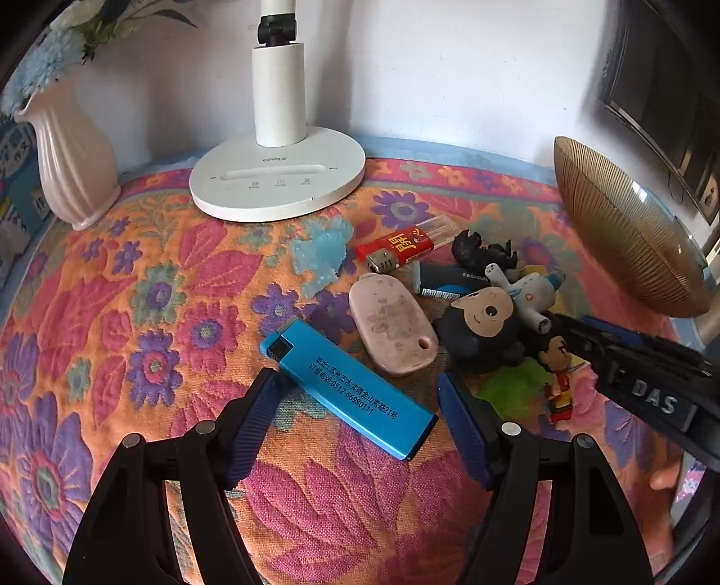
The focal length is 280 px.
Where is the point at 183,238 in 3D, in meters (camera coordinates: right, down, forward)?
(-0.124, -0.044, 0.167)

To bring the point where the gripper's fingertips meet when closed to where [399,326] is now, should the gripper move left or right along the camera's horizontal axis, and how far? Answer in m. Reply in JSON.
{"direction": "right", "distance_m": 0.021}

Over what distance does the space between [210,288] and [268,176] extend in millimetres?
101

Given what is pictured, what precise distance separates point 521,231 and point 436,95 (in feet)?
0.68

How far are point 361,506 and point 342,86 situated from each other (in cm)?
36.8

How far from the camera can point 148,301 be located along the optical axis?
0.14 metres

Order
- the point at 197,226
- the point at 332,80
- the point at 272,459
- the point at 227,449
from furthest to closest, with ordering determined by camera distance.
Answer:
the point at 332,80, the point at 197,226, the point at 272,459, the point at 227,449

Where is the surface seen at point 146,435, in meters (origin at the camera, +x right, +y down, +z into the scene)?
(-0.101, 0.065, 0.093)

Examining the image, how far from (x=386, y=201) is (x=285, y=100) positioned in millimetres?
128

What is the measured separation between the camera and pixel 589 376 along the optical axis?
0.419 feet

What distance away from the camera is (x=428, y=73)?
0.776 ft

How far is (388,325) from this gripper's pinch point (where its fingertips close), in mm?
28

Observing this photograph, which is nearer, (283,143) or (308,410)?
(308,410)

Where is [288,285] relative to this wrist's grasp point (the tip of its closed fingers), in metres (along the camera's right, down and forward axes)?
(-0.038, -0.043, 0.020)

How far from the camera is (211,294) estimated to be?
0.14 meters

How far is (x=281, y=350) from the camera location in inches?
4.59

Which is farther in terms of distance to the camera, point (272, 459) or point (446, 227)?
point (446, 227)

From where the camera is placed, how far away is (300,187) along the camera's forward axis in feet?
0.60

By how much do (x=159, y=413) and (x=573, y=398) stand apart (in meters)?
0.23

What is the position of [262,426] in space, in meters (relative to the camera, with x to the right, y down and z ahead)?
(-0.034, 0.045, 0.089)

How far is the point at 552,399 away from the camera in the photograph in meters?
0.11

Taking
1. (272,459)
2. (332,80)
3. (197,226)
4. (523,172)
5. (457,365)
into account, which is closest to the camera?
(272,459)

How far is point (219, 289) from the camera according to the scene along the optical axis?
0.15 meters

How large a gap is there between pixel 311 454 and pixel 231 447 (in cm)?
4.8

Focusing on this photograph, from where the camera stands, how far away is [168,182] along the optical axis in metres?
0.21

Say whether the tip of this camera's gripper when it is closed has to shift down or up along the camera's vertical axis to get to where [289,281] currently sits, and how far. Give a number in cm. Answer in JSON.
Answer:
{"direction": "up", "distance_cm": 4.5}

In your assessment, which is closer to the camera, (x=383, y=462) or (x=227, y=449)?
(x=227, y=449)
